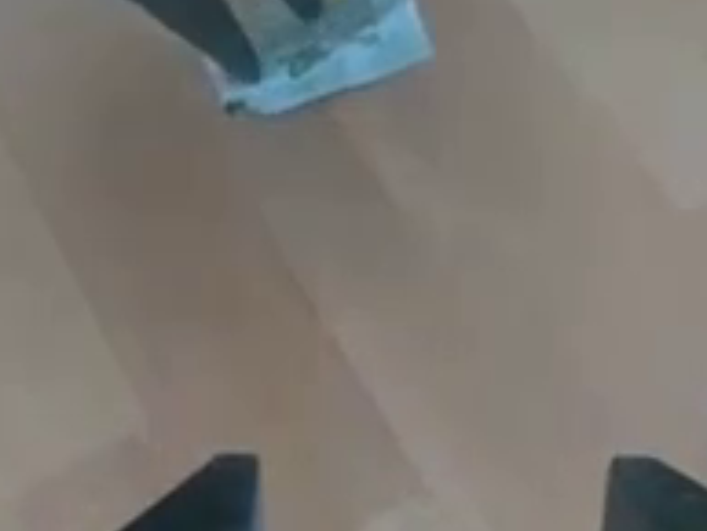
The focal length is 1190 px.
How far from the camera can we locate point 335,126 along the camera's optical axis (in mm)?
321

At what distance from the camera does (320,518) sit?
0.877ft

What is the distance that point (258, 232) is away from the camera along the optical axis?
1.002 ft

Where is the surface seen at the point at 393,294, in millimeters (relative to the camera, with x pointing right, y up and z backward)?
(10, -8, -296)

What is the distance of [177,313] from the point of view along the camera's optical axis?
0.295m

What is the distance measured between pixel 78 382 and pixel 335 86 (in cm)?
10.7

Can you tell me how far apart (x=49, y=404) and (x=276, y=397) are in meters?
0.055

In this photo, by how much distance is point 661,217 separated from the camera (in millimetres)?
305

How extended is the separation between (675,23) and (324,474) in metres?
0.162

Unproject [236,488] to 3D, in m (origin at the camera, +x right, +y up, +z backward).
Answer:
(-0.010, -0.018, -0.097)

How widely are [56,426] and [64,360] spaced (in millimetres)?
17

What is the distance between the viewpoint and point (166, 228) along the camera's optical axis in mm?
307

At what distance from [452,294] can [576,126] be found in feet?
0.200

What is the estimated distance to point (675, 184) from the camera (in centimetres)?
31.0

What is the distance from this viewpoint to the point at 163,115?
324 mm

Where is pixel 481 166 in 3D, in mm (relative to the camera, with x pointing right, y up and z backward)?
(33, 25, -314)

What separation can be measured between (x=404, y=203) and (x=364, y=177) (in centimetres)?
1.3

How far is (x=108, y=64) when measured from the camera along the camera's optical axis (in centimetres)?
33.2
